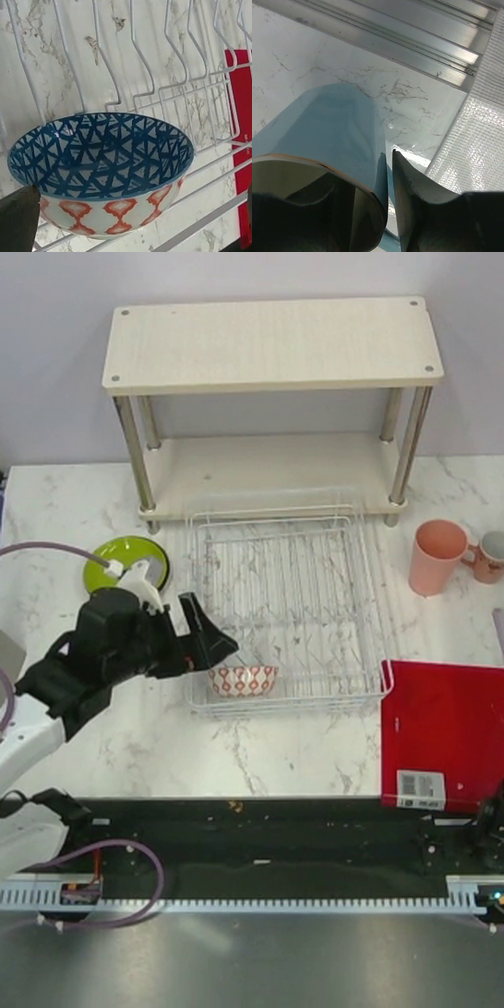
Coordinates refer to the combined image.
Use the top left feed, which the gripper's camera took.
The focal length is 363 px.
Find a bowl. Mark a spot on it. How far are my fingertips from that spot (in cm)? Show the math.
Where the fingertips would meet: at (142, 193), depth ≈ 14.9 cm
Bowl: at (102, 170), depth ≈ 28.3 cm
Ahead = object depth - fingertip depth = 28.3 - 14.9 = 13.4 cm
Right of the fingertips ≈ -3.3 cm
Down from the fingertips ≈ -0.1 cm
Total distance = sqrt(ahead^2 + right^2 + down^2) = sqrt(13.4^2 + (-3.3)^2 + (-0.1)^2) = 13.8 cm
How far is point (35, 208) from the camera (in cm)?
14.5
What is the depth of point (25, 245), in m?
0.13
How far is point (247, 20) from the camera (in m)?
0.45
